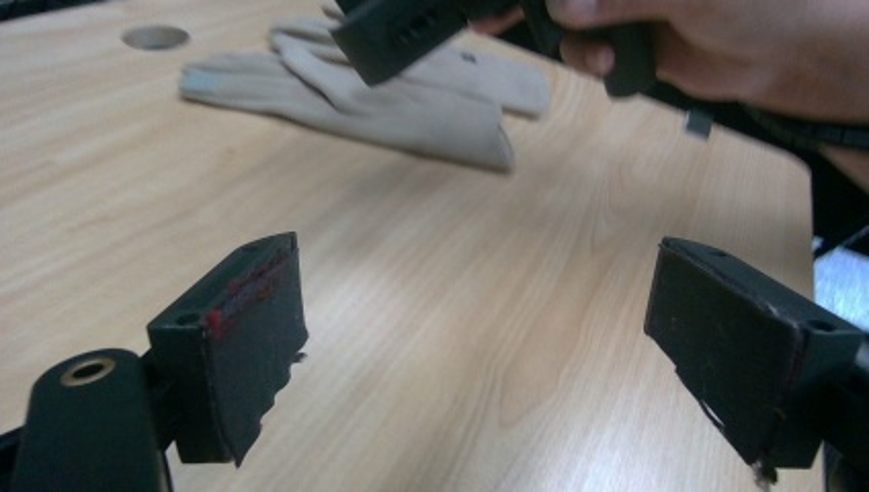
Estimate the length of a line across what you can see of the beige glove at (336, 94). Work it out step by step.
Real size: about 23.0 cm
Edges: (200, 62), (503, 134)
Apparent size = sqrt((503 - 200)^2 + (134 - 62)^2) = 311 px
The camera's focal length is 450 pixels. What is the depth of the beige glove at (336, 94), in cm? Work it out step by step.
Distance = focal length * real size / apparent size = 450 * 23.0 / 311 = 33.3 cm
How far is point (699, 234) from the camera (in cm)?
29.1
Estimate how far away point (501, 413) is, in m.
0.188
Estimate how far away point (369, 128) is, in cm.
31.4
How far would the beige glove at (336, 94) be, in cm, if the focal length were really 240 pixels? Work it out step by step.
Distance = focal length * real size / apparent size = 240 * 23.0 / 311 = 17.7 cm
